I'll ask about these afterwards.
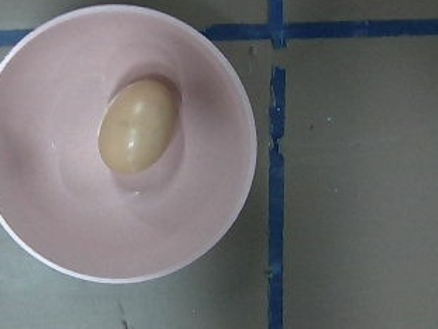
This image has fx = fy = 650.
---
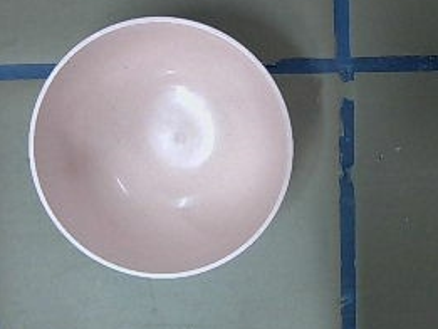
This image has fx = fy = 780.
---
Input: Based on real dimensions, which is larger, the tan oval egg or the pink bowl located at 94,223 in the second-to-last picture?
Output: pink bowl
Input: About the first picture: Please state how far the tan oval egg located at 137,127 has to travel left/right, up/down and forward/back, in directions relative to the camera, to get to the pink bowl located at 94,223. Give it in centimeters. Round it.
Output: left by 3, down by 6, forward by 2
